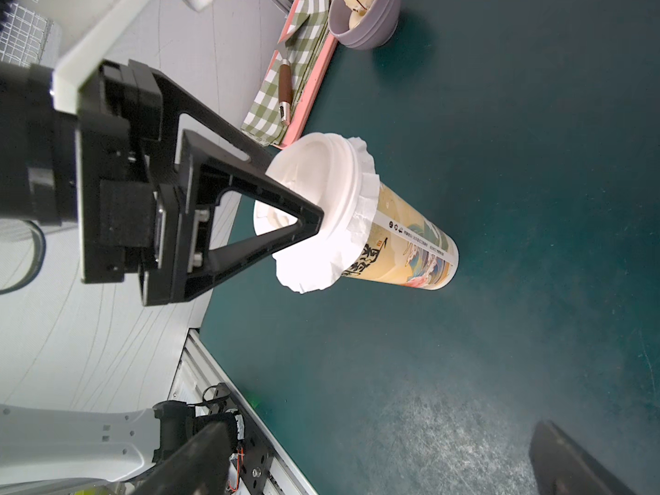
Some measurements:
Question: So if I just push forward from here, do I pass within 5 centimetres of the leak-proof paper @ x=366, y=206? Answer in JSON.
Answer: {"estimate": true}

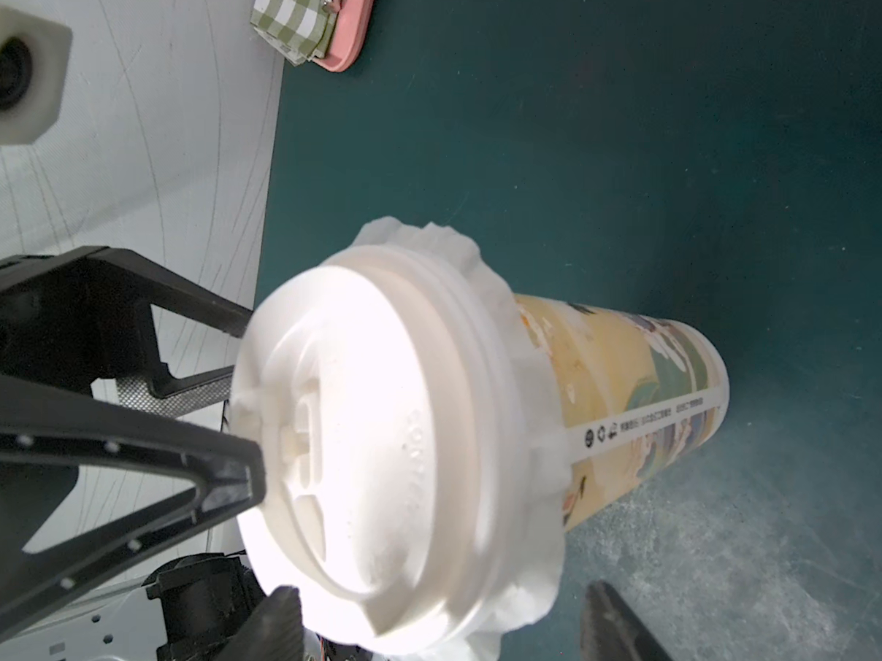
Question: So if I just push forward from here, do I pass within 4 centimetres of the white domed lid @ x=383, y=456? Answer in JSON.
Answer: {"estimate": true}

